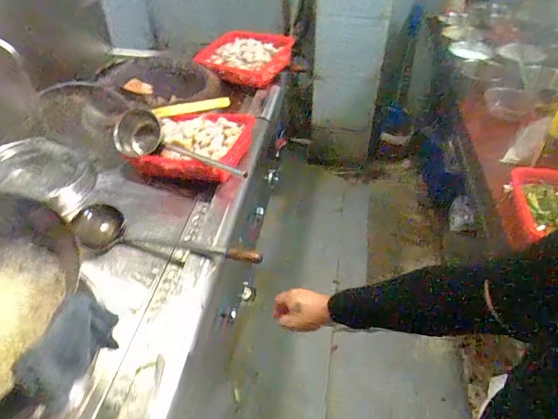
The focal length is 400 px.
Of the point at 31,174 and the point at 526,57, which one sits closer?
the point at 31,174

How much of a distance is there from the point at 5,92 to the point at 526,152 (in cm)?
150.2

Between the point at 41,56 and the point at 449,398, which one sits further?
the point at 41,56

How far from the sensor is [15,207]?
817mm

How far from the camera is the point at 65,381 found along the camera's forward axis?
1.867ft

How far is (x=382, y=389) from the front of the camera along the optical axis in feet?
4.80

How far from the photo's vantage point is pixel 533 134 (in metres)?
1.20

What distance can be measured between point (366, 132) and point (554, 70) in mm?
867

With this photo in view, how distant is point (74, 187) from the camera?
112.8 cm

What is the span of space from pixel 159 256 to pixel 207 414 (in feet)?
2.27

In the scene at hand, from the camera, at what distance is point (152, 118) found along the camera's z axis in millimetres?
1149

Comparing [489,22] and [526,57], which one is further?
[489,22]

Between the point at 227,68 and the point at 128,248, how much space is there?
2.871 feet

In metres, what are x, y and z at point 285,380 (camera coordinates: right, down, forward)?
(0.022, 0.618, 1.458)

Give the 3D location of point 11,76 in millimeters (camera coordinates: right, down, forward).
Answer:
(-714, -355, 1079)

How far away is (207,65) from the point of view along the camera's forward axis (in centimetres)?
155.9

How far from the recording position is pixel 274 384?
1.45 metres

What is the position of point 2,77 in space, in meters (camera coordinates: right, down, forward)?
(-0.734, -0.351, 1.074)

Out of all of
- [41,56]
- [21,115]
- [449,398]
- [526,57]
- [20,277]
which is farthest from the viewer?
[41,56]

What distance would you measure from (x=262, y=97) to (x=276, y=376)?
107.0cm

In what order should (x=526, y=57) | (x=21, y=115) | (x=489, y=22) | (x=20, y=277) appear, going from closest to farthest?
(x=20, y=277), (x=21, y=115), (x=526, y=57), (x=489, y=22)

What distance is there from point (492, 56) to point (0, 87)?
1736mm

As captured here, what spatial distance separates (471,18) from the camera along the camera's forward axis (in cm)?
208.2
